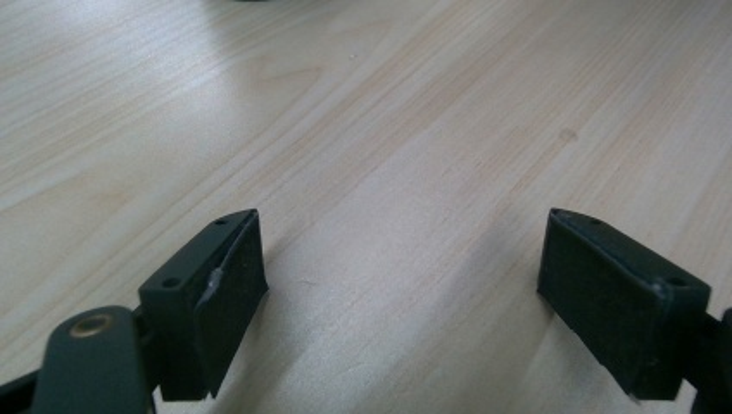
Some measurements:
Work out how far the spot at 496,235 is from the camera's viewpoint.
11.3 cm

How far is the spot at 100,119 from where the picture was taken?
13.3 cm

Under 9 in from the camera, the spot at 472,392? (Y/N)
Y

